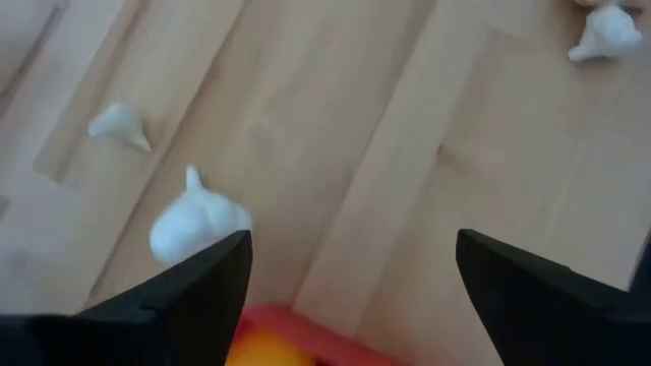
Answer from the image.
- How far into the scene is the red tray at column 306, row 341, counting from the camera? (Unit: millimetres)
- Approximately 177 mm.
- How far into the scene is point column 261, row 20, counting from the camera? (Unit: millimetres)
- Approximately 252 mm.
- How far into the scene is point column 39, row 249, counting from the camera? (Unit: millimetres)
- Approximately 242 mm.
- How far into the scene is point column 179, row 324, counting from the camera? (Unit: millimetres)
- Approximately 65 mm.
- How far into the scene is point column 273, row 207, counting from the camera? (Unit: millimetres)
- Approximately 238 mm.
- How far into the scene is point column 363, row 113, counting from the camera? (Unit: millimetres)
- Approximately 242 mm.
